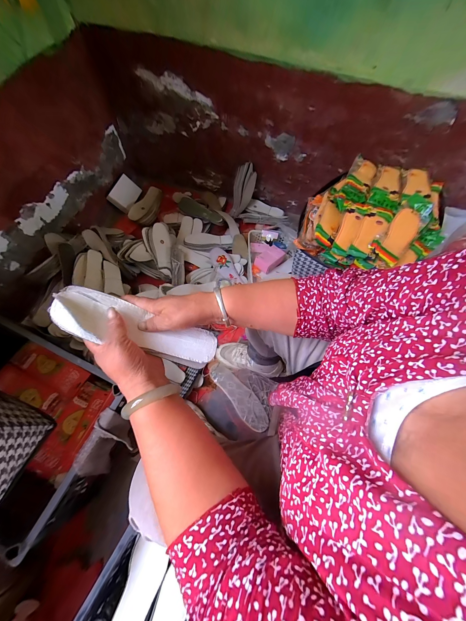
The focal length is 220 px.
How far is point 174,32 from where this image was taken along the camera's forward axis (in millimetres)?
708

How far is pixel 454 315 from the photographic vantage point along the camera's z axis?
17.7 centimetres

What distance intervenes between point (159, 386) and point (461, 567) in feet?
0.882

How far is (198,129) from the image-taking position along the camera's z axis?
0.908m

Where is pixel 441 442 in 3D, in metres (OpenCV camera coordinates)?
(0.146, 0.092, 0.152)

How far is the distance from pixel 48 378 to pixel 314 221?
0.951 metres

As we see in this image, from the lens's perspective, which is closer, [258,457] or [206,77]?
[258,457]

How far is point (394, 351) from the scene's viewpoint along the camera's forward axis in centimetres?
20.5

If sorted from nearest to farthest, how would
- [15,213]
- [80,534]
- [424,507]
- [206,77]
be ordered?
[424,507], [80,534], [15,213], [206,77]

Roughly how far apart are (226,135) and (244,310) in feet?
3.080

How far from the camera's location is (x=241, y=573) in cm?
18.1

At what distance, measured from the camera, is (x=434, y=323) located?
0.190m

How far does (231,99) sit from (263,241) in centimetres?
51.9

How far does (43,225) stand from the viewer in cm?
76.4

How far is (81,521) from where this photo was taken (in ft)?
1.877

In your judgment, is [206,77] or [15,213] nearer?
[15,213]

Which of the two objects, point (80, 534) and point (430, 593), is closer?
point (430, 593)

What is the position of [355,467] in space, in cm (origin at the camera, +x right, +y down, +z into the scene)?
(10.1, 13.0, 17.9)

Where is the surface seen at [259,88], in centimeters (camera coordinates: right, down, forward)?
(9.0, -75.6, 73.8)

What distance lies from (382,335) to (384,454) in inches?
4.45

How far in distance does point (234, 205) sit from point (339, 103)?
509 mm

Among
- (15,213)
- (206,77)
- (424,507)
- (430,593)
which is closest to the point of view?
(430,593)

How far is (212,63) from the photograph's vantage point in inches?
28.44
